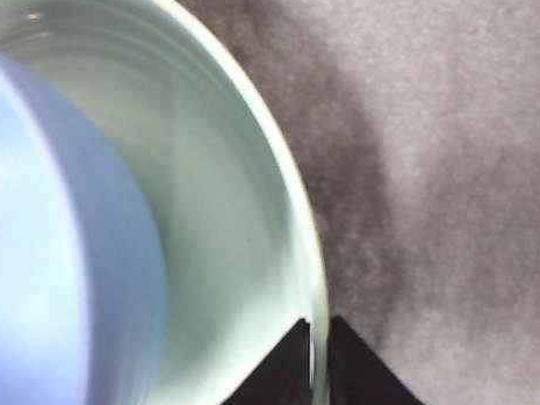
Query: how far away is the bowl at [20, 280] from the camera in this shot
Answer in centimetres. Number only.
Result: 17.6
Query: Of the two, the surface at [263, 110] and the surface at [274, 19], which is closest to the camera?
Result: surface at [263, 110]
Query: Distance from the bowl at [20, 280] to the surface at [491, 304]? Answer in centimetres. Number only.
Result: 14.3
